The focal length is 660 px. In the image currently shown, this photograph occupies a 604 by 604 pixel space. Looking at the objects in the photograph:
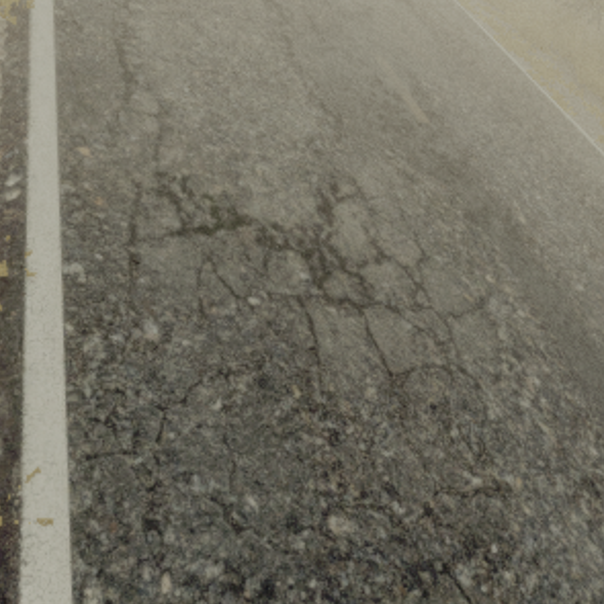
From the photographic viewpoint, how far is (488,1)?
44.2ft

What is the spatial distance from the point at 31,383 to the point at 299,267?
174cm

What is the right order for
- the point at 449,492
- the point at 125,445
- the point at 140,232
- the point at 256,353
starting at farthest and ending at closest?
1. the point at 140,232
2. the point at 256,353
3. the point at 449,492
4. the point at 125,445

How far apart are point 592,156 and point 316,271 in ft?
19.1

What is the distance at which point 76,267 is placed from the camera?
3.79 meters

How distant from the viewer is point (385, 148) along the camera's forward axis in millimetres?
5938

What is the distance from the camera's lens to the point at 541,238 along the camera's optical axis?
5.86 metres

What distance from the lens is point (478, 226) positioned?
5550 mm

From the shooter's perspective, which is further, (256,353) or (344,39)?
(344,39)

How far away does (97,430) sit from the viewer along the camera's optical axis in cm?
318

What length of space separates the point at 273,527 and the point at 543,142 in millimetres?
6448

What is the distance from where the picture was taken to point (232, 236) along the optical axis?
4.35m

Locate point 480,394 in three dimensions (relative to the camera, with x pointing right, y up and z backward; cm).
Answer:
(113, -55, -410)

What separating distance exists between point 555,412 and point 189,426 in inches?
92.8

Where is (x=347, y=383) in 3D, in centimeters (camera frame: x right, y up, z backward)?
(28, -44, -381)

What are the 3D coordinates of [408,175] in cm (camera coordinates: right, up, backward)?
(97, 116, -574)

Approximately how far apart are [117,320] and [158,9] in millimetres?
4007

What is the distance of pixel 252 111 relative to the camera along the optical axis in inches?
218

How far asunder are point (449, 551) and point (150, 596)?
4.51 feet

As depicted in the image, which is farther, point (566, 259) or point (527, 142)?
point (527, 142)

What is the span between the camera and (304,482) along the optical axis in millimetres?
3308

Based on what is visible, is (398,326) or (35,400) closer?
(35,400)

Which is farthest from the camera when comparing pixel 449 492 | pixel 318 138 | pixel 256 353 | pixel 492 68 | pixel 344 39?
pixel 492 68
